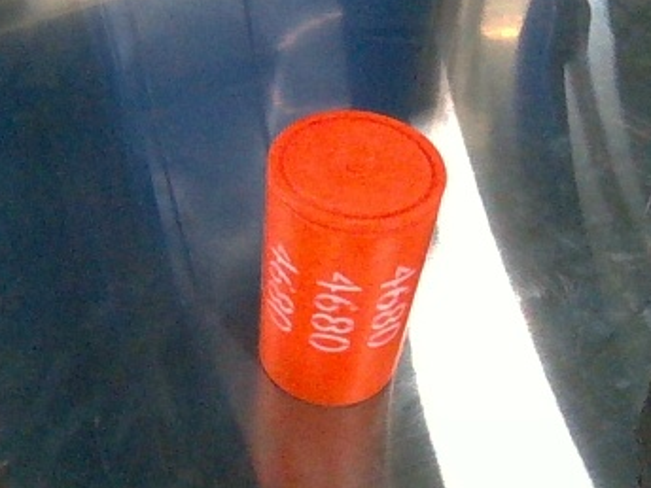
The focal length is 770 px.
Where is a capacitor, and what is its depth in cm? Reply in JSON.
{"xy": [351, 261], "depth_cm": 20.1}
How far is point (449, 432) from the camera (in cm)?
24.4
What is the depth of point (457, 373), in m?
0.261
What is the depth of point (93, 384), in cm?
25.2
